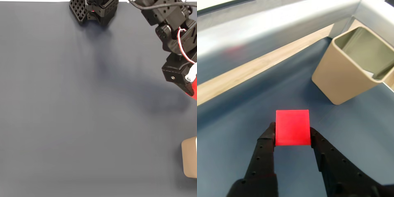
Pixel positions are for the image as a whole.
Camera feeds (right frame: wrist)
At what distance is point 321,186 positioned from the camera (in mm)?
214

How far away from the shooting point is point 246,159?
217 mm

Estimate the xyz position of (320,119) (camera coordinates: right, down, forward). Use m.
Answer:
(0.036, 0.031, 0.268)

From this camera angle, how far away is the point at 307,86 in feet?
0.97

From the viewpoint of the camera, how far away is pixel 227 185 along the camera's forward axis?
7.58 inches

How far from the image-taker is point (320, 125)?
0.26m

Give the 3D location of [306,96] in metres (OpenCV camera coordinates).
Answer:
(0.017, -0.003, 0.284)

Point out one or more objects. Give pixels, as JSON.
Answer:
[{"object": "red cube", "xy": [292, 127]}, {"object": "wood strip", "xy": [242, 78]}, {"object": "mat", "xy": [217, 147]}, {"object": "box", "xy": [347, 79]}]

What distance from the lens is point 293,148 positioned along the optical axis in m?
0.23

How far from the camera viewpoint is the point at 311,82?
0.984 ft

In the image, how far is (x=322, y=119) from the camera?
0.27 metres
